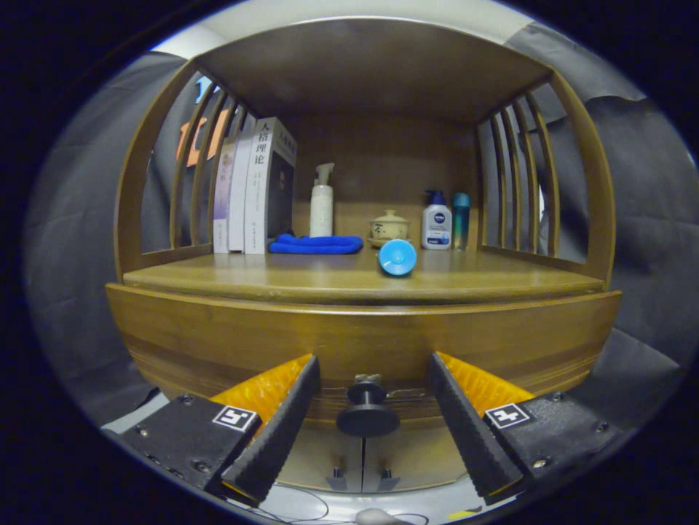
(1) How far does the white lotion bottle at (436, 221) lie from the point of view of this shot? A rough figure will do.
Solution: 44 centimeters, roughly.
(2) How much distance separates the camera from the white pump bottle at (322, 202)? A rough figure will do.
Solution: 44 centimeters or so.
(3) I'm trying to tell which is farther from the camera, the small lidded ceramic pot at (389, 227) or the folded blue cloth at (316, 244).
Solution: That's the small lidded ceramic pot.
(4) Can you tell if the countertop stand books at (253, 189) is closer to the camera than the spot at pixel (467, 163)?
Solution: yes
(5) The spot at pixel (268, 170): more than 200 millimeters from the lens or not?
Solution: yes
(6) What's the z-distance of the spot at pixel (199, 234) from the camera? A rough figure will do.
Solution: Looks like 32 centimeters.
